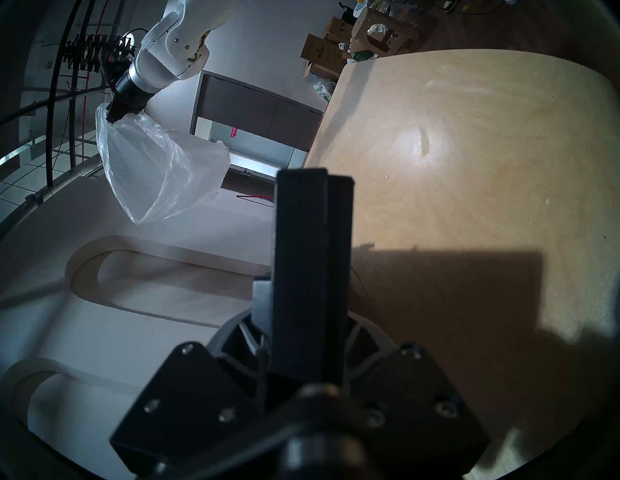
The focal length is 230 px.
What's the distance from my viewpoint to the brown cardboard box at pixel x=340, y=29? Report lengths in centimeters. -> 269.0 centimeters.
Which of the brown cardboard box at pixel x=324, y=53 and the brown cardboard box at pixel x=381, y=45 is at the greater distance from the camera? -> The brown cardboard box at pixel x=324, y=53.
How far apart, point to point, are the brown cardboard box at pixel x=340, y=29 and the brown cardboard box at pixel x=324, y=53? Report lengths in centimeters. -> 38.6 centimeters.
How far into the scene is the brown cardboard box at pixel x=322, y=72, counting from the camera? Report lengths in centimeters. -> 312.5 centimeters.
